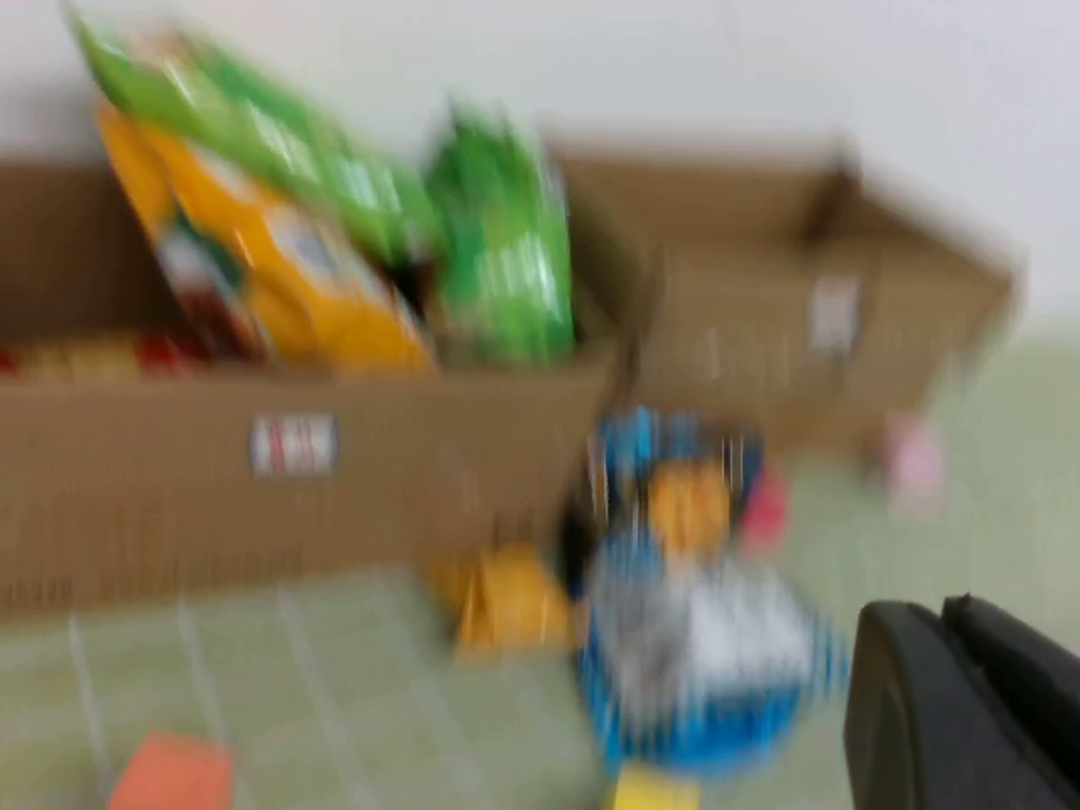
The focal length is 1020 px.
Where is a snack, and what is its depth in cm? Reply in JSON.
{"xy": [267, 279], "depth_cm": 40.4}
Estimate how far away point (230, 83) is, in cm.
45.1
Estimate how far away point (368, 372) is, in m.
0.438
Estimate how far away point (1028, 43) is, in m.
0.792
